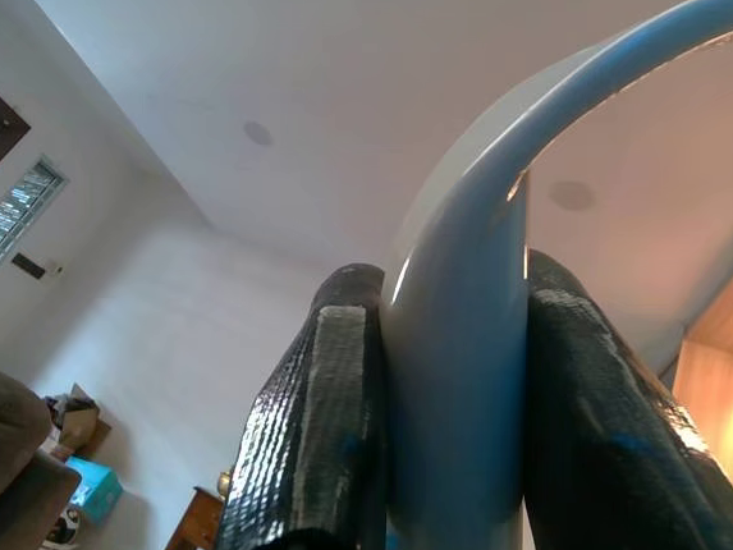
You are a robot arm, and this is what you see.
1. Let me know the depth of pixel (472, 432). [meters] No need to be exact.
0.07 m from the camera.
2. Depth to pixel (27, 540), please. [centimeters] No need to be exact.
Around 84 cm.
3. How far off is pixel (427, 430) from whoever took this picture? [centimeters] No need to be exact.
It's roughly 7 cm from the lens.
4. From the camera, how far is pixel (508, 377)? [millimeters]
Pixel (508, 377) sits about 65 mm away.
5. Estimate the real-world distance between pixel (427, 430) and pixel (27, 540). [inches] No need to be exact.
Estimated: 41 in.
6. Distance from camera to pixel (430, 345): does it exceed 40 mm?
Yes
